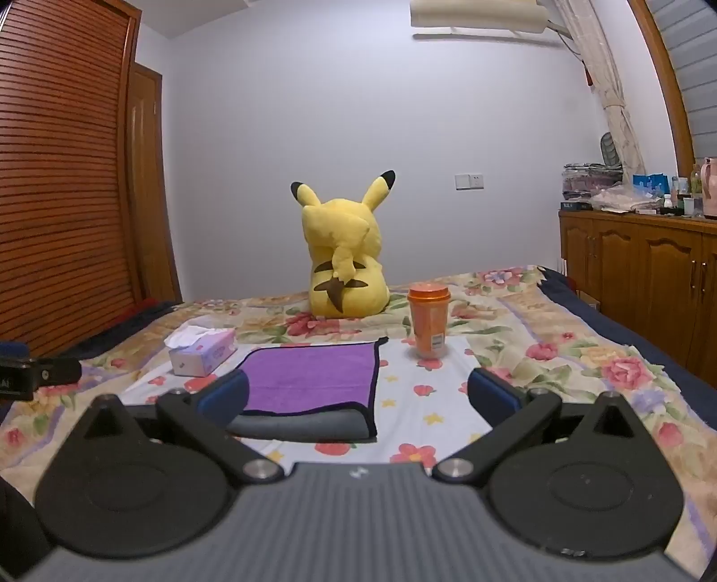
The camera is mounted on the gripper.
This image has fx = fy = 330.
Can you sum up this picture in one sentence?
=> A gripper's jaws face a flower-patterned bed holding a yellow plush toy, a tissue box, a purple mat and an orange container, with wooden furniture on both sides of the room.
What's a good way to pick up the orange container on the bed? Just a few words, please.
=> Grip it around the sides.
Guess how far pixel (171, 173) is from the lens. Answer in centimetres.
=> 193.0 cm
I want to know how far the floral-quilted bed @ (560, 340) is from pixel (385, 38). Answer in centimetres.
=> 199.9 cm
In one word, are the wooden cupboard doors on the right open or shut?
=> Shut
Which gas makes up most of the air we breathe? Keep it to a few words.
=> Nitrogen
